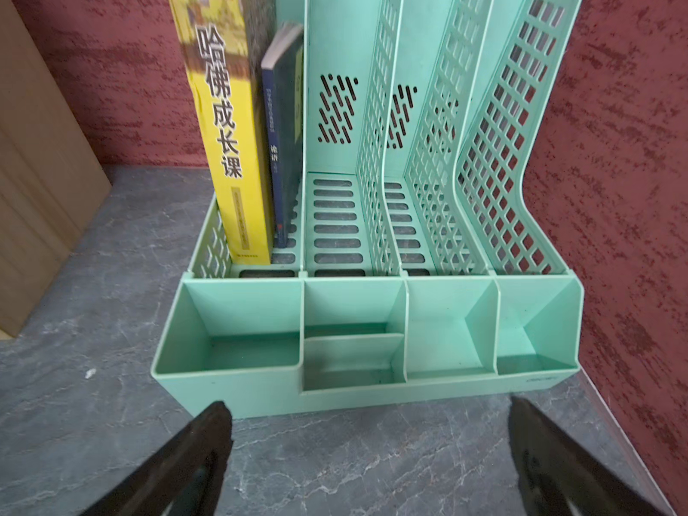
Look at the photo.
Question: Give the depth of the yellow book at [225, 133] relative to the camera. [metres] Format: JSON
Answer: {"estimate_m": 0.222}

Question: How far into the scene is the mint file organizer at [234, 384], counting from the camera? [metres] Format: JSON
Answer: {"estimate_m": 0.190}

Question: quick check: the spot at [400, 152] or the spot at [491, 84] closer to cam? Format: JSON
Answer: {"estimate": "spot at [491, 84]"}

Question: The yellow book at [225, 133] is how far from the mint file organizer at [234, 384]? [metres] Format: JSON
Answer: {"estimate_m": 0.165}

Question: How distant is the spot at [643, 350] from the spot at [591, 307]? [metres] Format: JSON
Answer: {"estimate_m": 0.064}

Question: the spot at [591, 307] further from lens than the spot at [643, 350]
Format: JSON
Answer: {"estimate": true}

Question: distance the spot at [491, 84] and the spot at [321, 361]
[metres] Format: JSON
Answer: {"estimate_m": 0.372}

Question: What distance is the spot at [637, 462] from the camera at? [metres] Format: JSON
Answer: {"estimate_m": 0.281}

